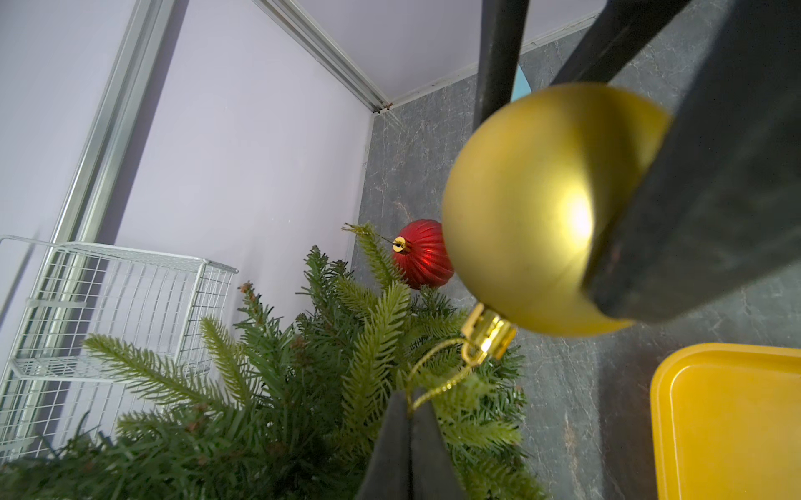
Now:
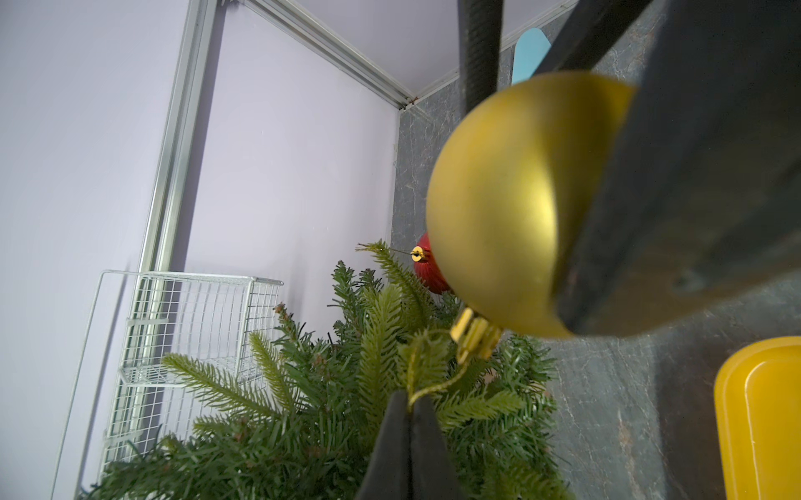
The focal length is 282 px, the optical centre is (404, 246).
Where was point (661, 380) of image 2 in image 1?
[599, 384]
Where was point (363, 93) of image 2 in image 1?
[338, 90]
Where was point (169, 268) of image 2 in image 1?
[95, 242]
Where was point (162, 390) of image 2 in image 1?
[66, 388]
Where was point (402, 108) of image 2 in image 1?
[376, 111]
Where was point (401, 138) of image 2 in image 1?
[373, 141]
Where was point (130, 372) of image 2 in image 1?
[25, 364]
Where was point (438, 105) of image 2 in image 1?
[414, 113]
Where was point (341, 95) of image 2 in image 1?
[316, 87]
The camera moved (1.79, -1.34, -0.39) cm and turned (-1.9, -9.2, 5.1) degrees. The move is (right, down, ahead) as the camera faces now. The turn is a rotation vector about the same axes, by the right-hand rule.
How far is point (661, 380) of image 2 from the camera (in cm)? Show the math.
Same point in image 1: (599, 384)
Lens distortion: small, but non-square pixels can throw off triangulation
Depth: about 28.3 cm
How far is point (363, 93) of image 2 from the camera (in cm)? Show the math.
Same point in image 1: (338, 90)
Lens distortion: small, but non-square pixels can throw off triangulation
Depth: about 64.9 cm
